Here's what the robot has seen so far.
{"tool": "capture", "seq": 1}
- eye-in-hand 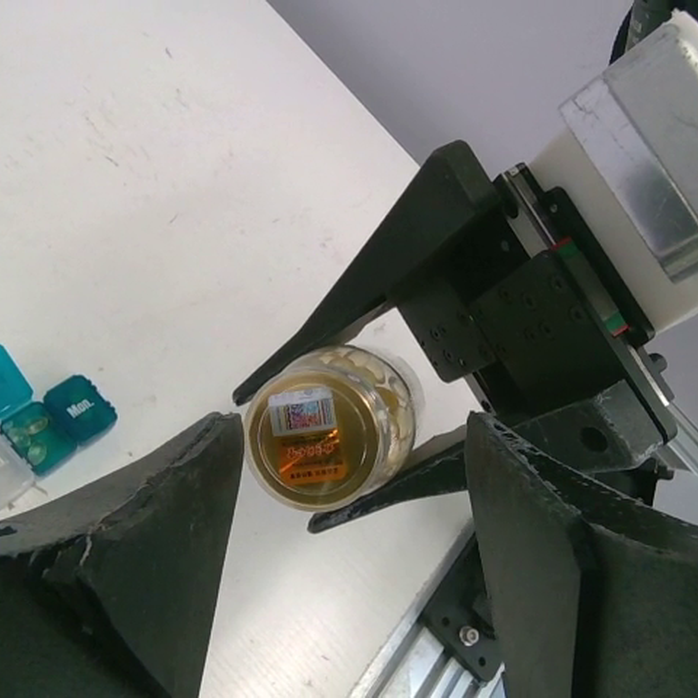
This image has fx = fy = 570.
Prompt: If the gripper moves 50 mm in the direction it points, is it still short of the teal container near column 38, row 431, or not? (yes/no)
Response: yes

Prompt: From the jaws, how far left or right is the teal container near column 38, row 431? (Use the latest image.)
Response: 187 mm to the left

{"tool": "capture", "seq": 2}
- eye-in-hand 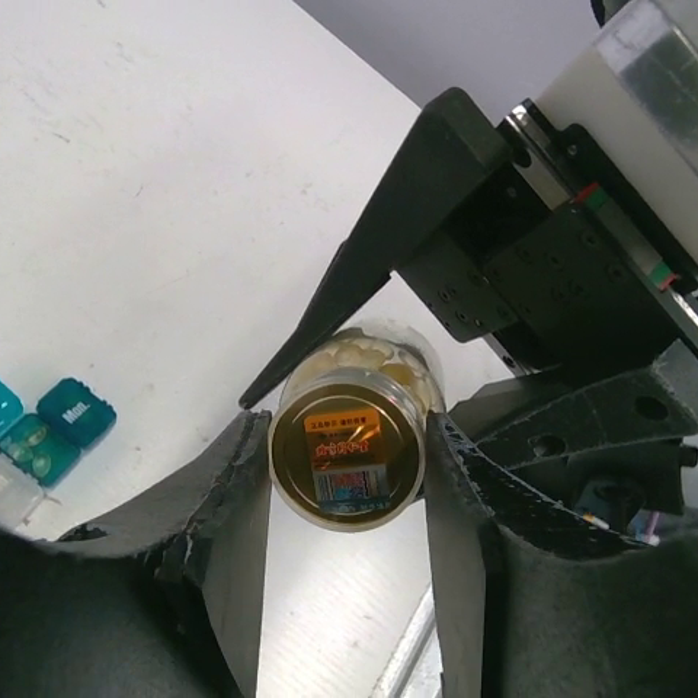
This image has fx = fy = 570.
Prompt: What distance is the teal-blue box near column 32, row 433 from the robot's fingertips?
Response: 255 mm

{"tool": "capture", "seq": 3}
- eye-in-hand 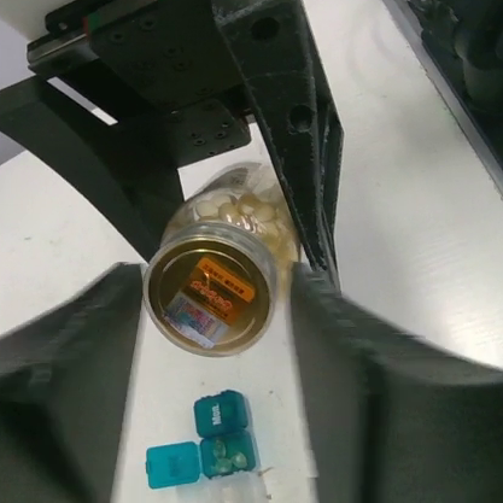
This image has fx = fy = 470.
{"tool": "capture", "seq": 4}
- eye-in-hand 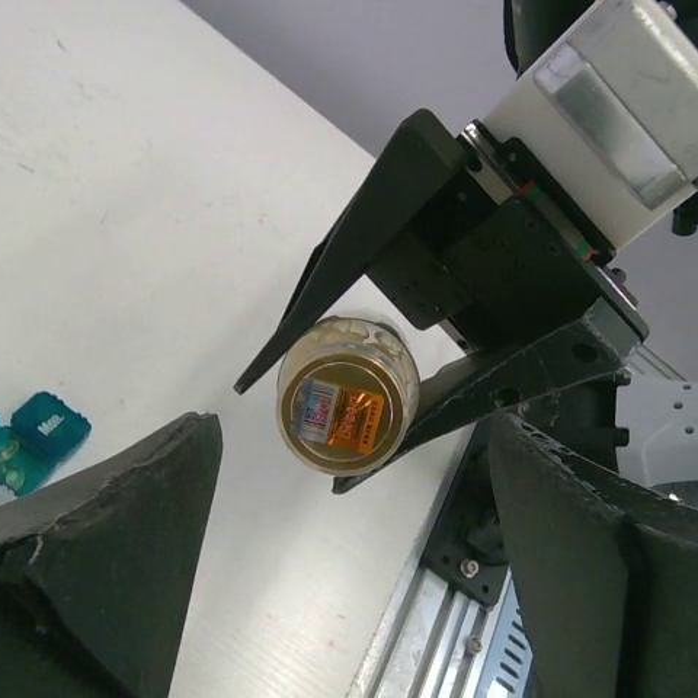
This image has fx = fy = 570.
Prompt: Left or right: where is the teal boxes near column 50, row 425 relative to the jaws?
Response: left

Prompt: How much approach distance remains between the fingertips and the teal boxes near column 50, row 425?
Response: 100 mm

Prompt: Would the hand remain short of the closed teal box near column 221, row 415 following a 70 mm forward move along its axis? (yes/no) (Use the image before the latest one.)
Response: no

